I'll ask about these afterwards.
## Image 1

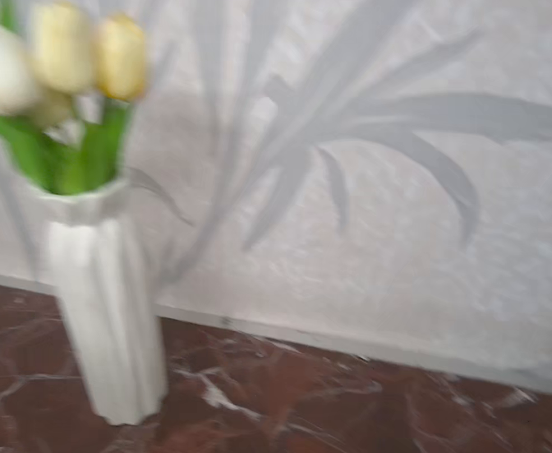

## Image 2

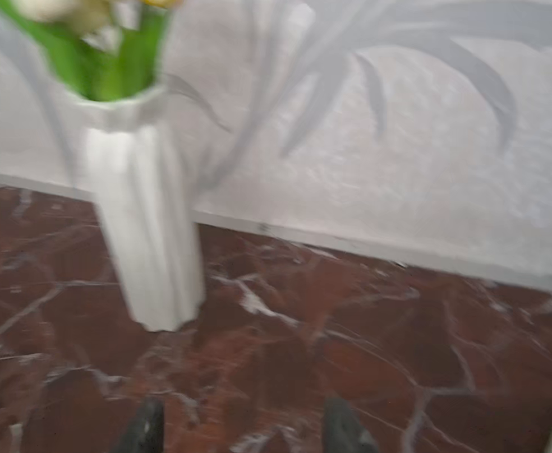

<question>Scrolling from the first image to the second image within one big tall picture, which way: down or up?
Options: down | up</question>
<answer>down</answer>
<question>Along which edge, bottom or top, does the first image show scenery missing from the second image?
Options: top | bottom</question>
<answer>top</answer>
